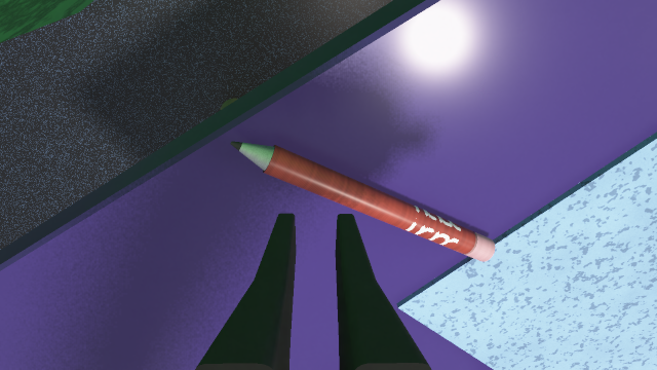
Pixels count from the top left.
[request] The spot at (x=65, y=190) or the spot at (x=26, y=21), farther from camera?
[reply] Of the spot at (x=65, y=190) and the spot at (x=26, y=21), the camera is farther from the spot at (x=65, y=190).
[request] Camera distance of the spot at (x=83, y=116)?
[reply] From the viewpoint of this photo, the spot at (x=83, y=116) is 103.3cm away.
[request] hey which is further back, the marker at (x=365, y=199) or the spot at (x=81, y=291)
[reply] Looking at the marker at (x=365, y=199) and the spot at (x=81, y=291), the one further back is the spot at (x=81, y=291).
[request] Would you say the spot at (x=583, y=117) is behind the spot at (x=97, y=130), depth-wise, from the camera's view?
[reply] no
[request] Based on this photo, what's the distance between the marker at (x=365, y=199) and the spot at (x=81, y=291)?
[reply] The marker at (x=365, y=199) and the spot at (x=81, y=291) sit about 14.7cm from each other.
